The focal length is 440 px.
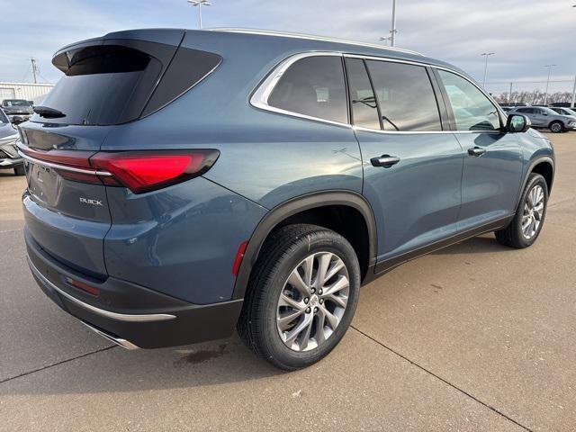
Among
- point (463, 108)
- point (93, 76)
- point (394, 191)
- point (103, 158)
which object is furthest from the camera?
point (463, 108)

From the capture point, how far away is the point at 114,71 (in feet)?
6.93

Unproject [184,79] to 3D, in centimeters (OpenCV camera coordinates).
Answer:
(-47, -62, 202)

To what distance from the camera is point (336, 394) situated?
7.72 feet

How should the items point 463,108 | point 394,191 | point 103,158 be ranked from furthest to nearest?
point 463,108
point 394,191
point 103,158

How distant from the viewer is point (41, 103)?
2604 mm

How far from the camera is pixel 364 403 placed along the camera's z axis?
2.28 meters

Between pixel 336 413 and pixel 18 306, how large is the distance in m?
2.51

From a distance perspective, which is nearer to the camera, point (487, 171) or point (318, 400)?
point (318, 400)

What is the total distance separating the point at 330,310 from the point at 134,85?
5.38 feet

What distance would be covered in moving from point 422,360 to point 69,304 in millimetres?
1993

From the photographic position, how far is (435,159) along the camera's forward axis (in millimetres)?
3104

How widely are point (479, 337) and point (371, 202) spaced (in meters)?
1.19

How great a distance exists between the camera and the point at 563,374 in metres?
2.51

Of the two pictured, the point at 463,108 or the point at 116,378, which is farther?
the point at 463,108

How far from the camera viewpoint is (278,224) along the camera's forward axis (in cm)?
234

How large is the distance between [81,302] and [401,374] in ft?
5.75

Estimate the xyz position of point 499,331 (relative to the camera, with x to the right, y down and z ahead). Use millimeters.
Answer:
(1435, 783, 2982)

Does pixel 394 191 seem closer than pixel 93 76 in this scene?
No

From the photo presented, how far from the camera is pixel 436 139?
316 cm

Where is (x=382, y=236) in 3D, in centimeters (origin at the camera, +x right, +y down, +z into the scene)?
(60, 13, 283)

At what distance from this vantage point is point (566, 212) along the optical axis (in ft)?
21.0

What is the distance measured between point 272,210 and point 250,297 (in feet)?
1.54
